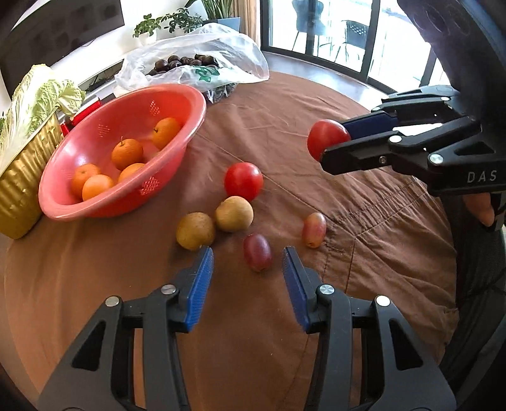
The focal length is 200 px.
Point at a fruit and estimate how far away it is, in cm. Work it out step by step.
Pixel: (243, 177)
Opposite edges: (225, 176), (262, 185)
Span in pixels = √((262 - 225)² + (185 - 176)²) = 38 px
Real span ≈ 2.9 cm
Distance = focal length × real span / span in pixels = 200 × 2.9 / 38 = 15.3 cm
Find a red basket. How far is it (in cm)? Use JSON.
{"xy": [130, 116], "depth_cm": 20.4}
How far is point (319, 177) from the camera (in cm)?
17.4
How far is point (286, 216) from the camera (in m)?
0.151
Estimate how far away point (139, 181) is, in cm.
10.4
